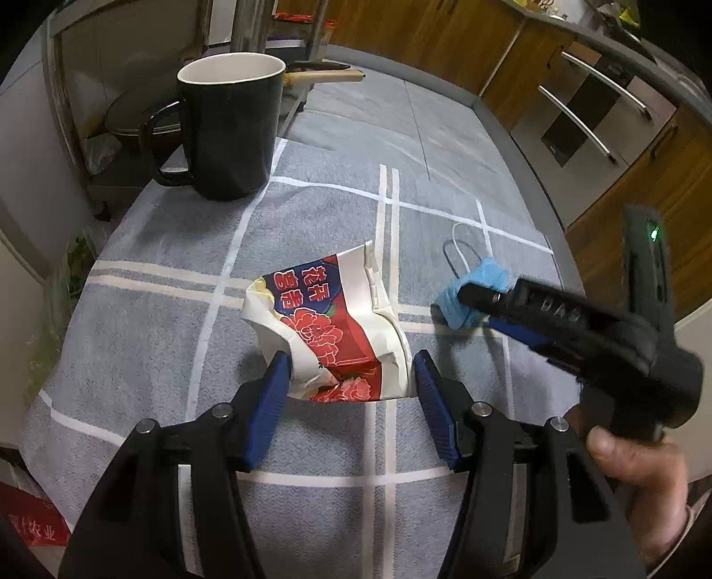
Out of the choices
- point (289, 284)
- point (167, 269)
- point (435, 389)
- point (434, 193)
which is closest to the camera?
point (435, 389)

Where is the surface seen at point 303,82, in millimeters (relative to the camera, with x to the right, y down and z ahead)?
(-98, -420, 424)

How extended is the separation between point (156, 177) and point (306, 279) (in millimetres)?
150

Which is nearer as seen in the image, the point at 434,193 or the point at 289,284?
the point at 289,284

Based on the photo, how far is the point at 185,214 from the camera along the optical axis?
0.193m

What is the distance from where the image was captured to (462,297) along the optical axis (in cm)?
18.3

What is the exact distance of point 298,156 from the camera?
259 mm

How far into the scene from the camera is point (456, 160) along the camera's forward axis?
2.689 ft

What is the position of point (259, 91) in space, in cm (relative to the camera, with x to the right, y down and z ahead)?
(-6.0, -13.0, 13.5)

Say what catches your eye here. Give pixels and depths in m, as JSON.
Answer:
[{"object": "grey cloth", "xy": [178, 312], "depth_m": 0.159}, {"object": "crumpled paper packet", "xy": [338, 330], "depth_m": 0.125}, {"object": "black mug", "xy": [232, 129], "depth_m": 0.151}]

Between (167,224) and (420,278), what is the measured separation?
0.221 m

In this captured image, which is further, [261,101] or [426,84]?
[426,84]

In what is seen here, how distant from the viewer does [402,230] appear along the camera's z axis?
25.1 centimetres

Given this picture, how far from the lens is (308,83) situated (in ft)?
1.429

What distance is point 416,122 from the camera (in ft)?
2.901

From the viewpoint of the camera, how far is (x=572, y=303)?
3.73 inches

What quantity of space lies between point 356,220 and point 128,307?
0.203m

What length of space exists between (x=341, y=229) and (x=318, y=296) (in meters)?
0.113
